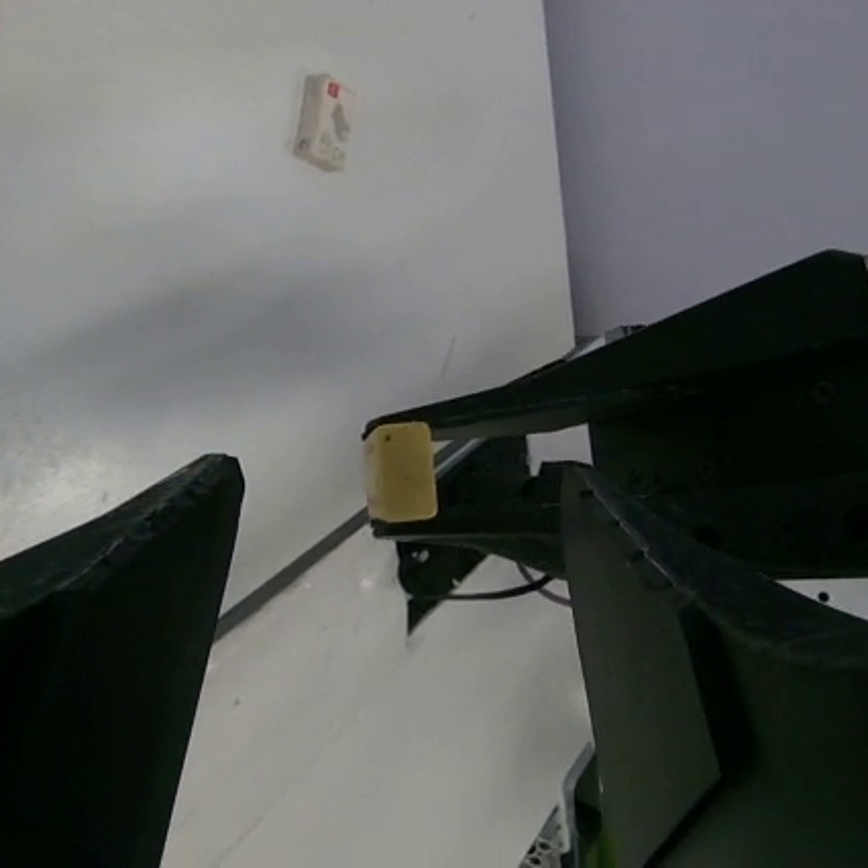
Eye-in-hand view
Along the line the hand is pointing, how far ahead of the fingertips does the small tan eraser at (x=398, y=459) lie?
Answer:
About 2.5 cm, forward only.
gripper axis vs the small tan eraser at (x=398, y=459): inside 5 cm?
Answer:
yes
